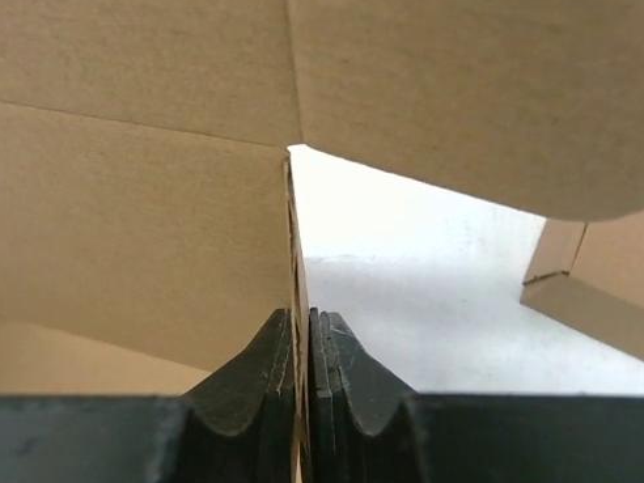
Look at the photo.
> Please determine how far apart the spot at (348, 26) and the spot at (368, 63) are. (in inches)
0.3 inches
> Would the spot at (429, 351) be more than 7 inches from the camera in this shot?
yep
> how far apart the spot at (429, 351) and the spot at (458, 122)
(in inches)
9.5 inches
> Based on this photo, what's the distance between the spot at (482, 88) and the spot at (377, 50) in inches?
0.7 inches
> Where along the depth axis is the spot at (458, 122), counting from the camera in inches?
3.6 inches
